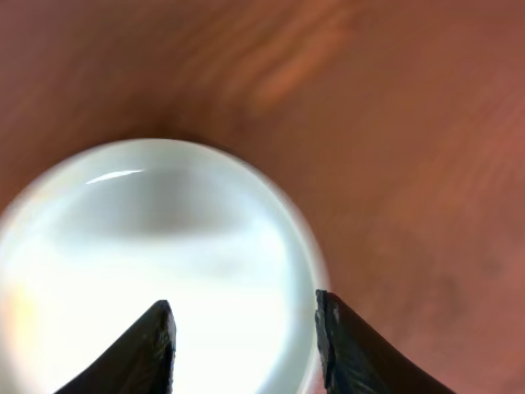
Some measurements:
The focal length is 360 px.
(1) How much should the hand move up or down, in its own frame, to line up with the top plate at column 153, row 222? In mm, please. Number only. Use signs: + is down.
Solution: 36
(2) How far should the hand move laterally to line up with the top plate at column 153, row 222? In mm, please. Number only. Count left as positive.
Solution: 52
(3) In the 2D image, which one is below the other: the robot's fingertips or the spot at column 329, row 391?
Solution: the spot at column 329, row 391
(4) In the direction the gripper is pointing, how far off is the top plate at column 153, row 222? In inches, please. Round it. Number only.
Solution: 5
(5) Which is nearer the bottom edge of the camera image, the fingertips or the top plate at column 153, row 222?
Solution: the fingertips
